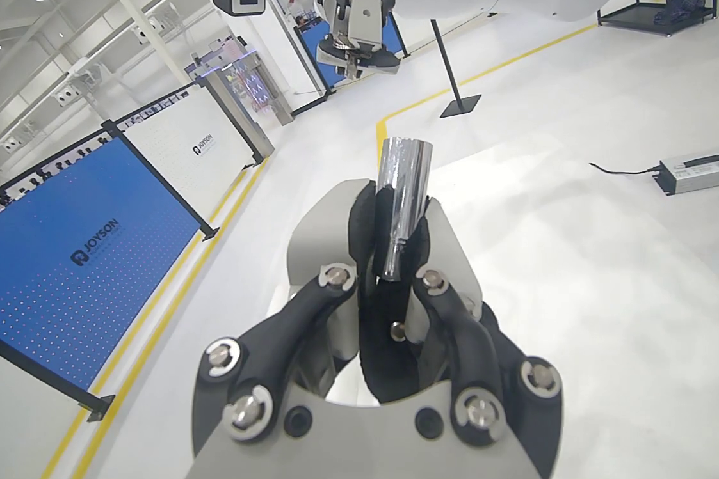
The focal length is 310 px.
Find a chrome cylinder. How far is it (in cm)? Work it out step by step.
Pixel: (405, 158)
Edges: (391, 281), (408, 138)
Size in the image = sqrt((408 - 391)^2 + (281 - 138)^2) = 144 px
Physical size: about 5.1 cm
Distance = focal length * physical size / size in the image = 310 * 5.1 / 144 = 11.0 cm
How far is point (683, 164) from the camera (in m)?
1.067
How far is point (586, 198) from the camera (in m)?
0.461
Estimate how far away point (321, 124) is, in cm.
410.6
